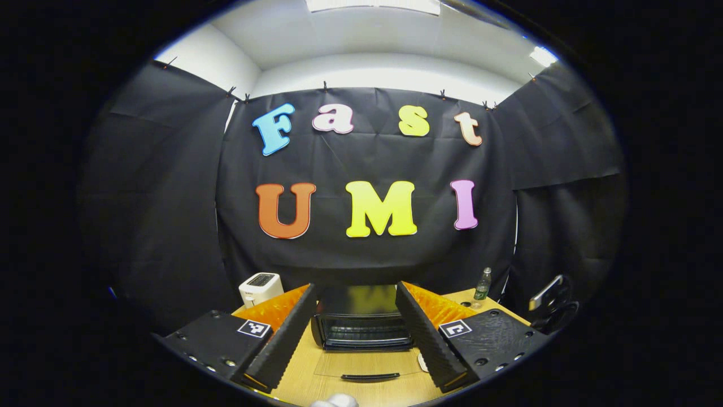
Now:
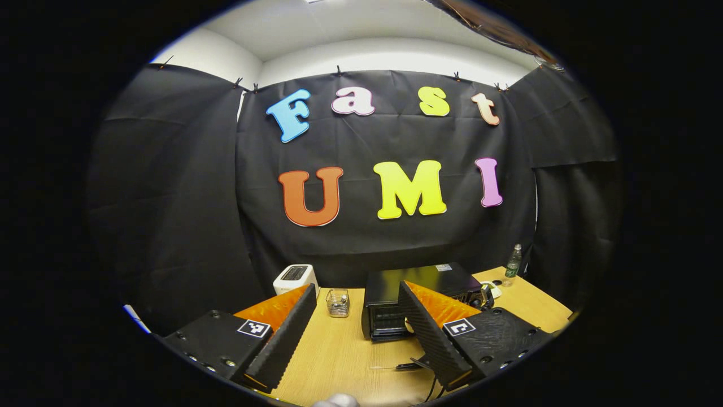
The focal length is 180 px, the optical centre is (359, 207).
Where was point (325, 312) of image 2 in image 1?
hidden
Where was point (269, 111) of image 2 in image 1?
[254, 123]
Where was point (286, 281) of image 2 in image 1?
[252, 287]
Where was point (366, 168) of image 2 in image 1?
[338, 186]
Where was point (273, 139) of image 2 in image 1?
[255, 151]
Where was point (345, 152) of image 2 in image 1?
[320, 169]
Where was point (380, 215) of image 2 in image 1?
[349, 233]
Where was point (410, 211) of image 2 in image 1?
[379, 231]
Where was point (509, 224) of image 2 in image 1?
[485, 246]
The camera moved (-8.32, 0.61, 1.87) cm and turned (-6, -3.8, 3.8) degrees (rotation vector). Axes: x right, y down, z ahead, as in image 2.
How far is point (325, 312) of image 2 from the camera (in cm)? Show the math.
Same point in image 1: hidden, so can't triangulate
Depth ≈ 55.4 cm
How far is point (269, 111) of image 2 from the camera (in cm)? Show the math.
Same point in image 1: (254, 123)
Lens distortion: too large to triangulate
Depth ≈ 77.0 cm
